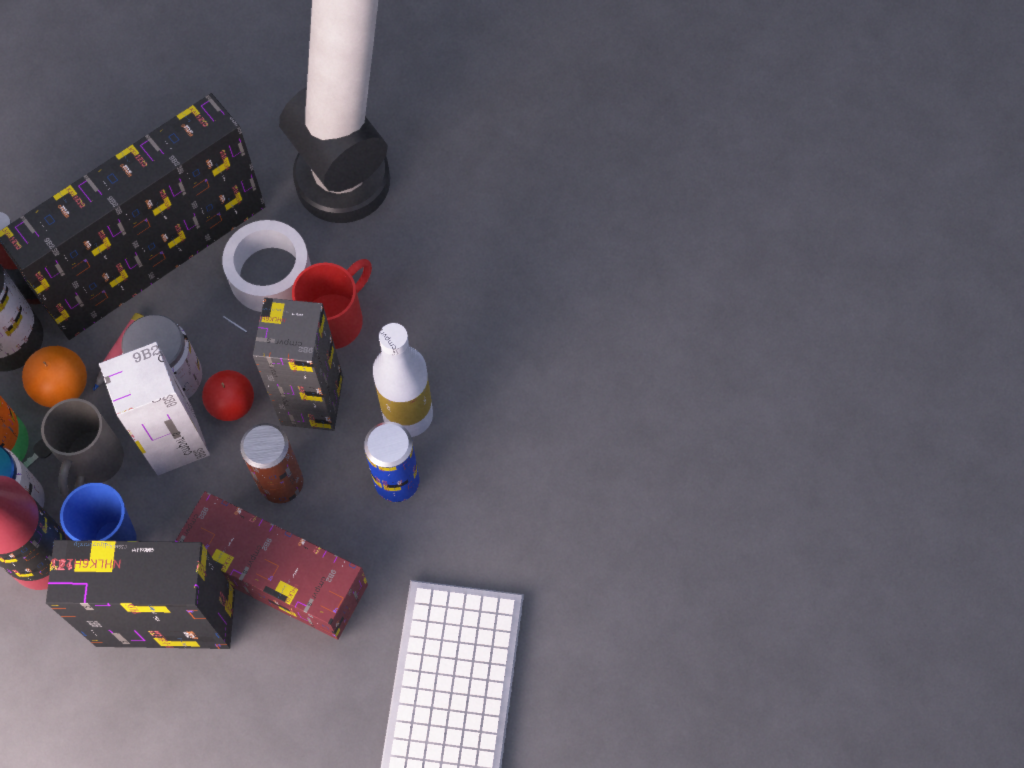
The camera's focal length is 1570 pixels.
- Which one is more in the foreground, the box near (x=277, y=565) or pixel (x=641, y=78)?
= box near (x=277, y=565)
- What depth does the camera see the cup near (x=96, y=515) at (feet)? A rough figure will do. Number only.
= 6
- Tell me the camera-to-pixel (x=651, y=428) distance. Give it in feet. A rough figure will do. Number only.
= 6
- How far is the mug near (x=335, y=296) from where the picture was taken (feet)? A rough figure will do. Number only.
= 6
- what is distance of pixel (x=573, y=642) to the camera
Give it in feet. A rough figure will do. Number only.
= 6
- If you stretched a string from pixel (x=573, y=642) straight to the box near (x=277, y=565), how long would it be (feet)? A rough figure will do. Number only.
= 1
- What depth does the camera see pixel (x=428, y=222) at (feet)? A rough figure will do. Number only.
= 6
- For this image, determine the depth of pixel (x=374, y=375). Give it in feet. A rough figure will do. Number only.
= 6
